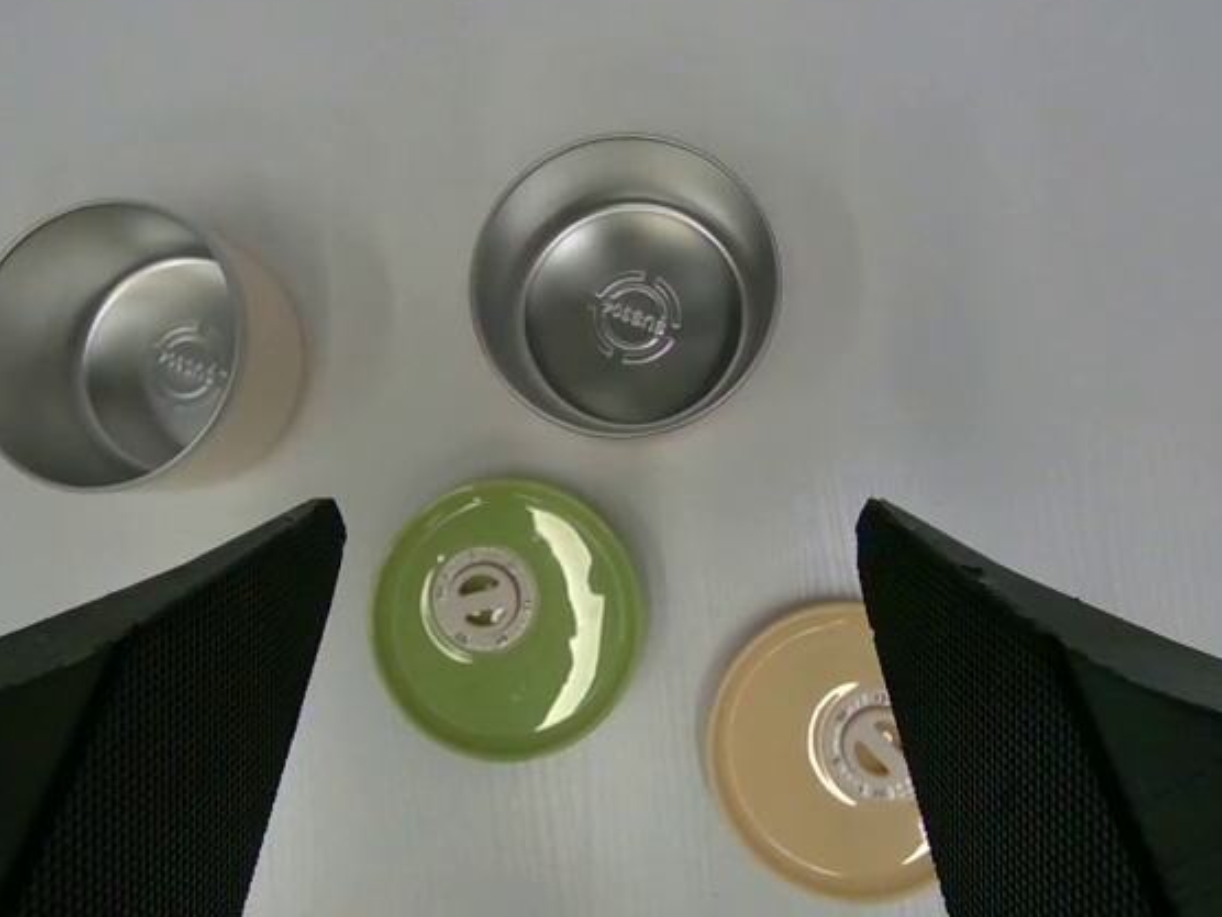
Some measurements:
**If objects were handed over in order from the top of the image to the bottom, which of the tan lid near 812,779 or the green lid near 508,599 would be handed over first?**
The green lid.

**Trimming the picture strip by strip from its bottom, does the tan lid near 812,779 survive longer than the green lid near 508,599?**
No.

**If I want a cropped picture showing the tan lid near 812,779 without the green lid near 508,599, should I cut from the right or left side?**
Left.

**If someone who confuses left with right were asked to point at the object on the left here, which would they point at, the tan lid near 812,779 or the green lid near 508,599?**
The tan lid.

